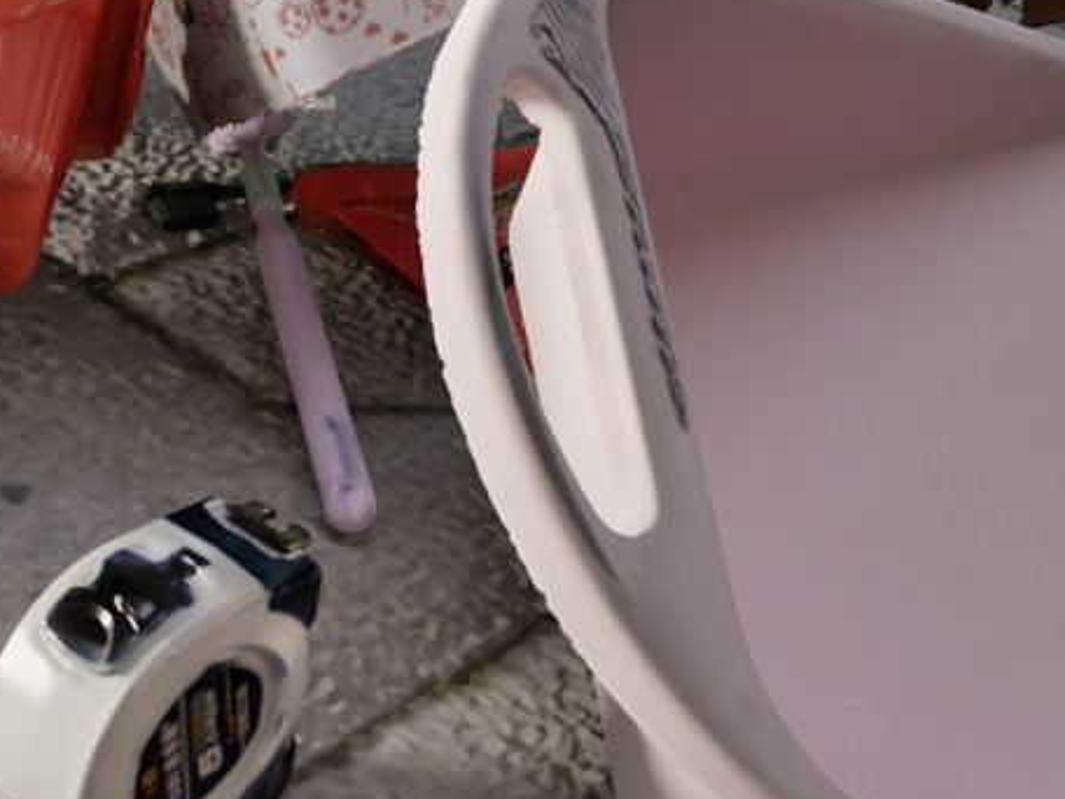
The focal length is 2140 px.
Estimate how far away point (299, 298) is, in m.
0.597
